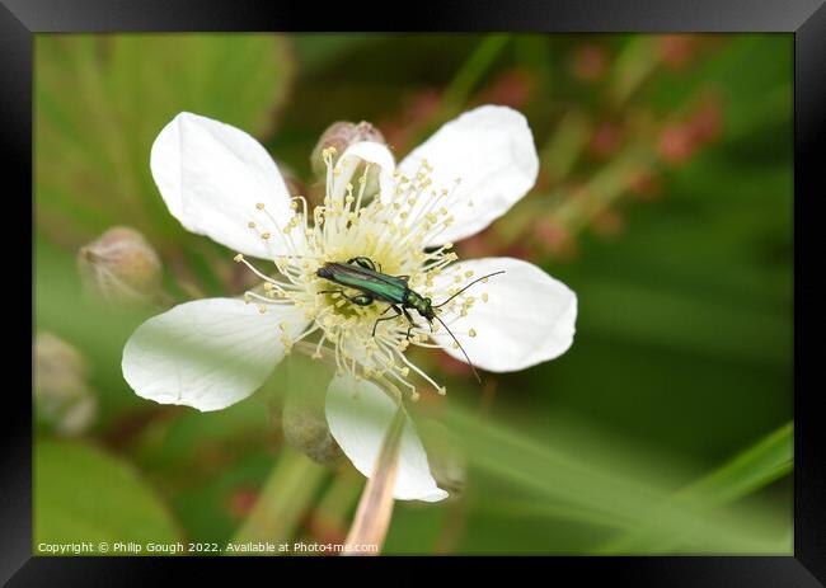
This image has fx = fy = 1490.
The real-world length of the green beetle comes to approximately 0.013 m.
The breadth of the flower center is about 0.015 m.
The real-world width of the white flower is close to 0.031 m.
